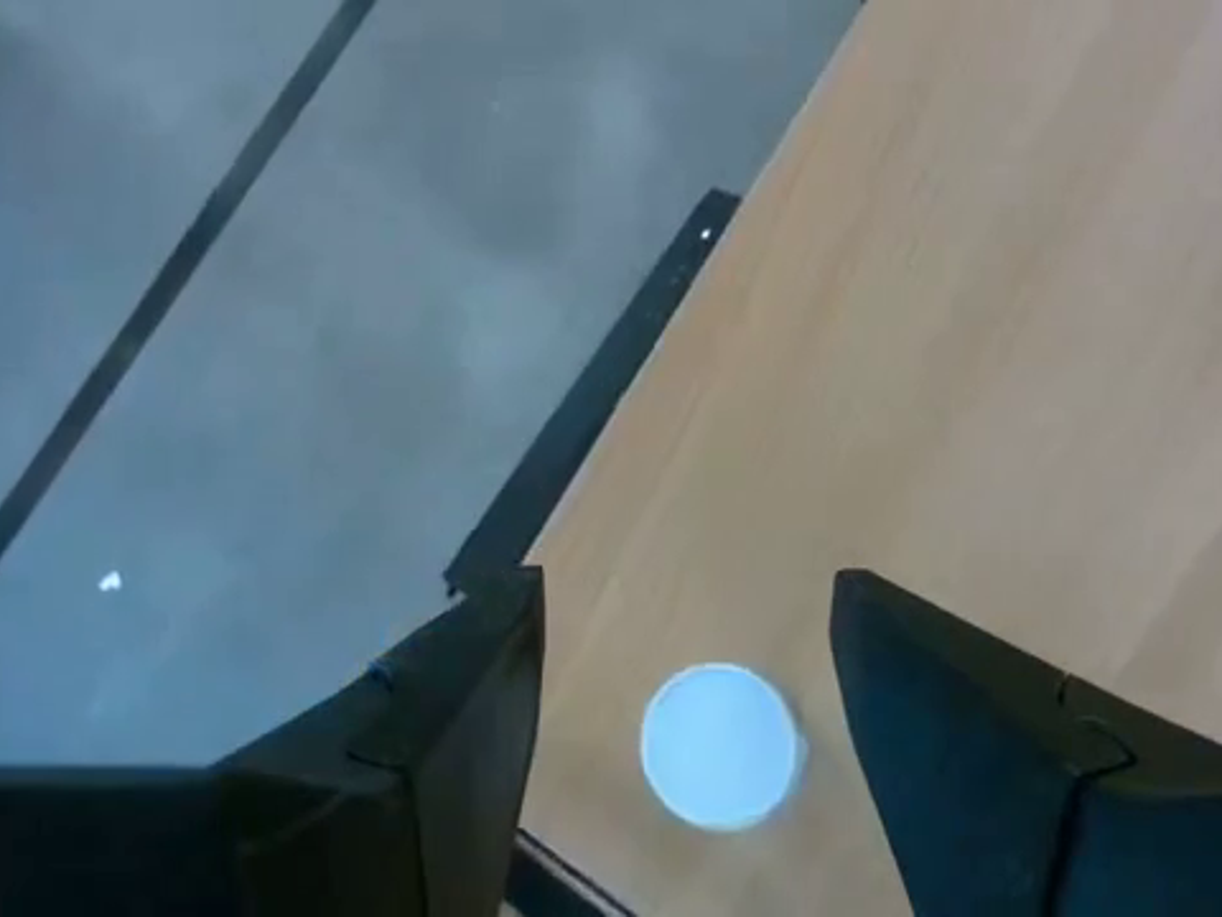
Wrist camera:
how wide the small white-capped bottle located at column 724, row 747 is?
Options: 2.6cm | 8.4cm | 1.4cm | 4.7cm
2.6cm
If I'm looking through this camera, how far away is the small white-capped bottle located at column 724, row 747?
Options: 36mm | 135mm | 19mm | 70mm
135mm
